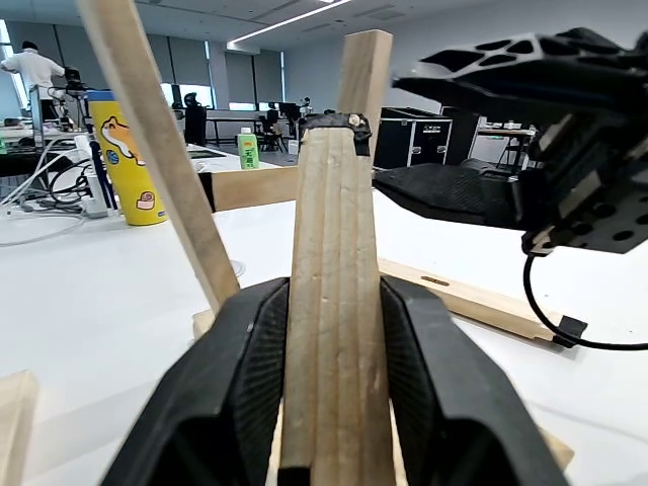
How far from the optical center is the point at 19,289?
0.341 m

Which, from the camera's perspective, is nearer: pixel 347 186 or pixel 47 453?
pixel 347 186

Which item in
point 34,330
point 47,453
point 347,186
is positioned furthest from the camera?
point 34,330

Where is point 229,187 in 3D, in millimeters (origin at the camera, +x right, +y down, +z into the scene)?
(-66, -50, 199)

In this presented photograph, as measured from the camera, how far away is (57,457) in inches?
6.84

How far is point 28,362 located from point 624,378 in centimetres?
46.5

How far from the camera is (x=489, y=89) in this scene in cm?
9.3

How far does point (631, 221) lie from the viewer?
0.332 feet

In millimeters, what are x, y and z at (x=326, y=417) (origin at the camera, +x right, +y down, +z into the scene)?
(-1, 38, 76)

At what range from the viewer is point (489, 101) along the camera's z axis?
0.094m

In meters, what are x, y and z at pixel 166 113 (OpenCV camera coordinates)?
(-0.085, -0.078, 0.159)

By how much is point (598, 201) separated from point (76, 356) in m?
0.342

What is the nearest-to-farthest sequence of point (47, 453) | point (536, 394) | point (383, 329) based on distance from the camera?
point (383, 329) → point (47, 453) → point (536, 394)

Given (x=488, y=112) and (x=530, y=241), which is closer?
(x=488, y=112)

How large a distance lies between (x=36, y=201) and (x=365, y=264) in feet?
2.805

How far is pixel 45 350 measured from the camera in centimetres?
25.3

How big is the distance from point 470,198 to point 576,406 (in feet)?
0.623

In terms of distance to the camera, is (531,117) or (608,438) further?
(608,438)

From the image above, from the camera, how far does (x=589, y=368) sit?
0.243 metres

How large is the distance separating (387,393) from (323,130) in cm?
10.0

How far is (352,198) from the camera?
0.107m

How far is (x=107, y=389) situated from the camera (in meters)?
0.220

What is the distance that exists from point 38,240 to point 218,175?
473mm
